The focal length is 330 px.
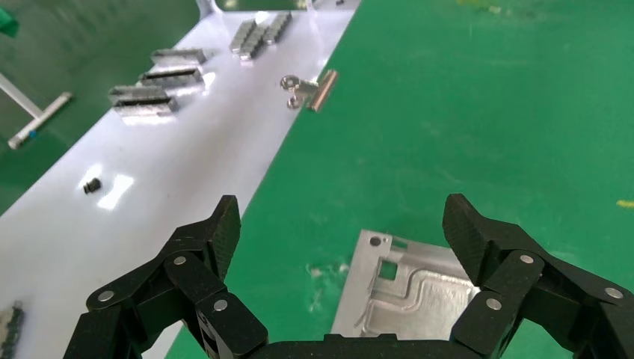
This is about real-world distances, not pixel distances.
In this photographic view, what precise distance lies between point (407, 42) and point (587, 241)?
0.951 feet

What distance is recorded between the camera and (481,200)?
0.255 meters

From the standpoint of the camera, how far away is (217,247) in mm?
124

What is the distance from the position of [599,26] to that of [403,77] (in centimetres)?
21.1

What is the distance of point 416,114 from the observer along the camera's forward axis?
0.325 m

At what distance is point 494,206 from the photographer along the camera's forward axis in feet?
0.820

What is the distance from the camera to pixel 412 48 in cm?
39.0

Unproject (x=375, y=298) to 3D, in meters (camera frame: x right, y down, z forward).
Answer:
(0.040, 0.080, 0.225)

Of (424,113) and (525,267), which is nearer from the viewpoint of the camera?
(525,267)

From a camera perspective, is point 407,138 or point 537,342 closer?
point 537,342

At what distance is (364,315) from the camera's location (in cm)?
21.8

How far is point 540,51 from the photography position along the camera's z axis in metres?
0.342

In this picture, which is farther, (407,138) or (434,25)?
(434,25)

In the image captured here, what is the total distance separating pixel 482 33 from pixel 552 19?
0.075 metres

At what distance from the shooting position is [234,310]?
0.275ft

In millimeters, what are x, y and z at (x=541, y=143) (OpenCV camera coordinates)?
(191, -34, 275)

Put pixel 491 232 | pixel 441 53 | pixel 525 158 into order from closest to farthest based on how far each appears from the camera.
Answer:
pixel 491 232, pixel 525 158, pixel 441 53

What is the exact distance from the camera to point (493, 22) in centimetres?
38.8

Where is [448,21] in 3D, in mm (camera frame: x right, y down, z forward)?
(165, -206, 410)

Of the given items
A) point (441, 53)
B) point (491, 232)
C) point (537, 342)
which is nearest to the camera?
point (491, 232)

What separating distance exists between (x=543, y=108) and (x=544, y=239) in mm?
137

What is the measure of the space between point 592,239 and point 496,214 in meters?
0.060

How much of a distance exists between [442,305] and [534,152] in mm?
156
